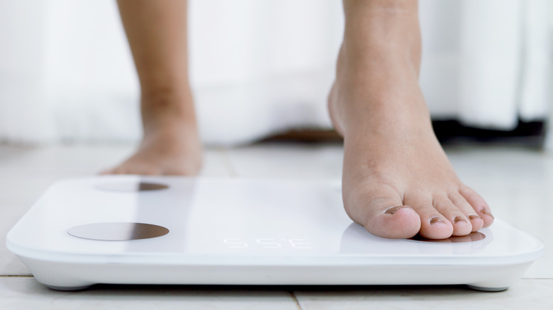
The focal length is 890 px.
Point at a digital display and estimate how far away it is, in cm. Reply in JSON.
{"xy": [267, 243], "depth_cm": 47.9}
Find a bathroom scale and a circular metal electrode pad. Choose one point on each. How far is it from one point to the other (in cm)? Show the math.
Bathroom scale: pixel (244, 239), depth ≈ 48.4 cm
Circular metal electrode pad: pixel (118, 231), depth ≈ 49.1 cm
Difference in the image plane ≈ 7.0 cm
Depth difference = 49.1 - 48.4 = 0.7 cm
Distance = √(difference in the image plane² + depth difference²) = √(7.0² + 0.7²) = 7.0 cm
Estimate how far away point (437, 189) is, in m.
0.558
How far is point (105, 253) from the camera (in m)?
0.445
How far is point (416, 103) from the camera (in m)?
0.612
